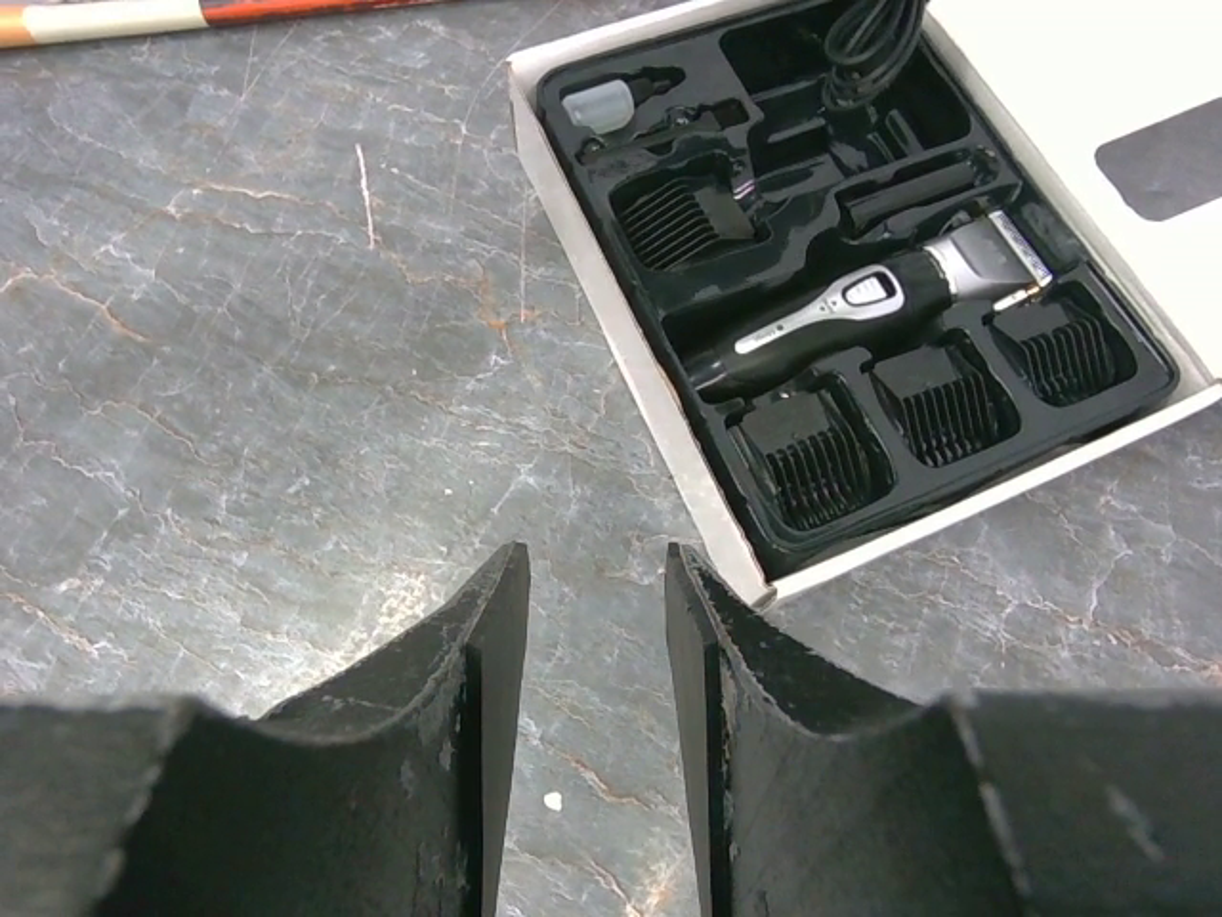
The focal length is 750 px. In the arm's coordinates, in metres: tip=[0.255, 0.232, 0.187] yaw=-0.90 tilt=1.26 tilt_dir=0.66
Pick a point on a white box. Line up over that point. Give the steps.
White box: pixel (1016, 52)
Spot straight below the gripper: (596, 672)
Gap right in the picture ≈ 0.202 m
Gap up in the picture ≈ 0.277 m
Picture right, in the arm's axes = (cos(yaw), sin(yaw)) = (cos(-0.90), sin(-0.90)) = (0.622, -0.783)
Picture up, in the arm's axes = (-sin(yaw), cos(yaw)) = (0.783, 0.622)
Move = gap right · picture right + gap up · picture up = 0.202 · (0.622, -0.783) + 0.277 · (0.783, 0.622) = (0.343, 0.014) m
Goal = tip + move = (0.255, 0.232) + (0.343, 0.014) = (0.598, 0.246) m
Distance to move = √(0.343² + 0.014²) = 0.343 m
Lined up already (within 0.02 m)? 0.343 ≥ 0.02, so no
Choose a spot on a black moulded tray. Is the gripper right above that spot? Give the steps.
Black moulded tray: pixel (736, 195)
Spot straight below the gripper: (596, 672)
Gap right in the picture ≈ 0.065 m
Gap up in the picture ≈ 0.205 m
Picture right, in the arm's axes = (cos(yaw), sin(yaw)) = (cos(-0.90), sin(-0.90)) = (0.622, -0.783)
Picture up, in the arm's axes = (-sin(yaw), cos(yaw)) = (0.783, 0.622)
Move = gap right · picture right + gap up · picture up = 0.065 · (0.622, -0.783) + 0.205 · (0.783, 0.622) = (0.201, 0.077) m
Goal = tip + move = (0.255, 0.232) + (0.201, 0.077) = (0.456, 0.309) m
Distance to move = √(0.201² + 0.077²) = 0.215 m
Lined up (within 0.02 m)? 0.215 ≥ 0.02, so no
